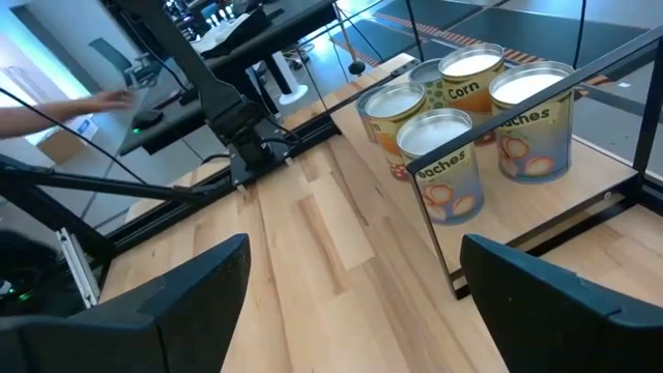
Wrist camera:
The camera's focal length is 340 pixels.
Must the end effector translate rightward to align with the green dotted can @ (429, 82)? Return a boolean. true
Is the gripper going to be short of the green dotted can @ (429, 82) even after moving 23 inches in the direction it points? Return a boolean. false
